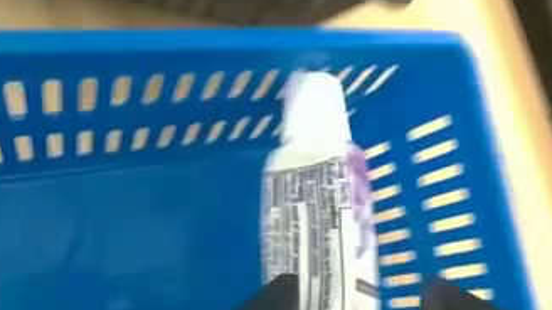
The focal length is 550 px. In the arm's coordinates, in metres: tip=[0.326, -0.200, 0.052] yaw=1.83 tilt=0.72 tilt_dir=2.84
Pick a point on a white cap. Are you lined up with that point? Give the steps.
White cap: at (315, 106)
Spot straight below the gripper: (352, 299)
Gap right in the image ≈ -0.007 m
Gap up in the image ≈ 0.043 m
Image right, in the arm's axes = (cos(yaw), sin(yaw)) = (cos(1.83), sin(1.83)) = (-0.256, 0.967)
Image up, in the arm's axes = (-sin(yaw), cos(yaw)) = (-0.967, -0.256)
Move = gap right × image right + gap up × image up = -0.007 × (-0.256, 0.967) + 0.043 × (-0.967, -0.256) = (-0.040, -0.018) m
Goal = tip + move = (0.326, -0.200) + (-0.040, -0.018) = (0.286, -0.218) m
Distance to move = √((-0.040)² + (-0.018)²) = 0.044 m
Lined up (within 0.02 m)? 0.044 ≥ 0.02, so no
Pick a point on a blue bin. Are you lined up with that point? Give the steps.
Blue bin: at (24, 165)
Spot straight below the gripper: (352, 299)
Gap right in the image ≈ -0.068 m
Gap up in the image ≈ 0.032 m
Image right, in the arm's axes = (cos(yaw), sin(yaw)) = (cos(1.83), sin(1.83)) = (-0.256, 0.967)
Image up, in the arm's axes = (-sin(yaw), cos(yaw)) = (-0.967, -0.256)
Move = gap right × image right + gap up × image up = -0.068 × (-0.256, 0.967) + 0.032 × (-0.967, -0.256) = (-0.014, -0.074) m
Goal = tip + move = (0.326, -0.200) + (-0.014, -0.074) = (0.312, -0.274) m
Distance to move = √((-0.014)² + (-0.074)²) = 0.075 m
Lined up (within 0.02 m)? 0.075 ≥ 0.02, so no
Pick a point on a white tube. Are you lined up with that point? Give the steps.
White tube: at (318, 241)
Spot straight below the gripper: (352, 299)
Gap right in the image ≈ -0.007 m
Gap up in the image ≈ 0.011 m
Image right, in the arm's axes = (cos(yaw), sin(yaw)) = (cos(1.83), sin(1.83)) = (-0.256, 0.967)
Image up, in the arm's axes = (-sin(yaw), cos(yaw)) = (-0.967, -0.256)
Move = gap right × image right + gap up × image up = -0.007 × (-0.256, 0.967) + 0.011 × (-0.967, -0.256) = (-0.009, -0.010) m
Goal = tip + move = (0.326, -0.200) + (-0.009, -0.010) = (0.317, -0.210) m
Distance to move = √((-0.009)² + (-0.010)²) = 0.013 m
Lined up (within 0.02 m)? 0.013 < 0.02, so yes
